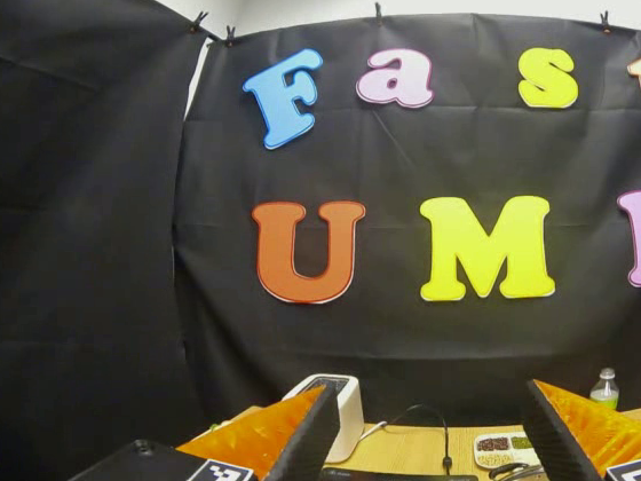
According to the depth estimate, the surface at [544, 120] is 0.824 m from the camera.
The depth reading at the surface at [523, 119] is 0.845 m.
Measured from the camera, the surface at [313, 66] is 1.060 m away.
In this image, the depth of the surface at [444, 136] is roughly 0.920 m.
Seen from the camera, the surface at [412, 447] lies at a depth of 0.649 m.
